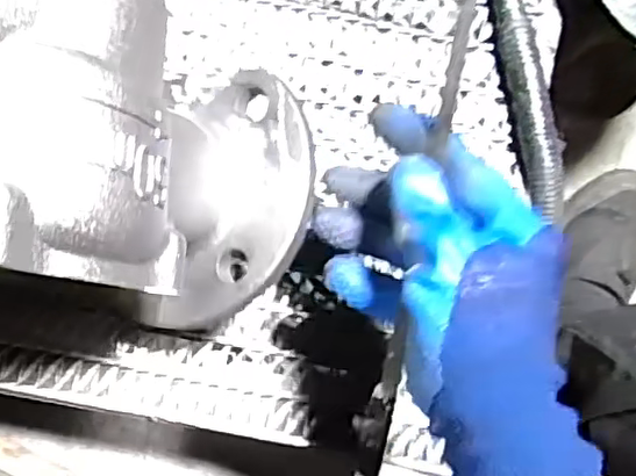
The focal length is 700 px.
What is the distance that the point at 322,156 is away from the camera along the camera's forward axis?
1.605 feet

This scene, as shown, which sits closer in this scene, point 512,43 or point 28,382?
point 28,382

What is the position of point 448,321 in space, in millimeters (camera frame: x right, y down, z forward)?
(49, 34, 295)

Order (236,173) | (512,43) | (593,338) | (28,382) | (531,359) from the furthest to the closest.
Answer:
(593,338)
(512,43)
(28,382)
(236,173)
(531,359)

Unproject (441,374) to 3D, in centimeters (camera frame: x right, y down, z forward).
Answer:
(4.7, 5.6, 29.5)

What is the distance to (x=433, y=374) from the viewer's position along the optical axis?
298mm

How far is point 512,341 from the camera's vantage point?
0.297 metres

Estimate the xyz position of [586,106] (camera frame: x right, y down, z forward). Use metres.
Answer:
(0.208, -0.103, 0.641)

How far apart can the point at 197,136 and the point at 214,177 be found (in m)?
0.030

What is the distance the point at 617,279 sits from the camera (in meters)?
0.671

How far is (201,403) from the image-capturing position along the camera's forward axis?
0.454 m

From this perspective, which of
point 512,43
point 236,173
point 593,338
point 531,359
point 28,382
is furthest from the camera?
point 593,338

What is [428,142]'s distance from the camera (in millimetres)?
345

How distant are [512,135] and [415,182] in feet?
0.663

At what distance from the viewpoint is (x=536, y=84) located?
1.632ft

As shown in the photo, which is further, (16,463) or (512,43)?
(16,463)

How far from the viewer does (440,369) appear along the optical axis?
0.295m

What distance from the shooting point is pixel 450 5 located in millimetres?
515

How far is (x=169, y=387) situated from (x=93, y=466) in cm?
23.6

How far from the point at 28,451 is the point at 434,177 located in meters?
0.471

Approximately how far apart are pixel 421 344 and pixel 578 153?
53.5 centimetres

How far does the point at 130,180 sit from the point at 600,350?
0.406 m
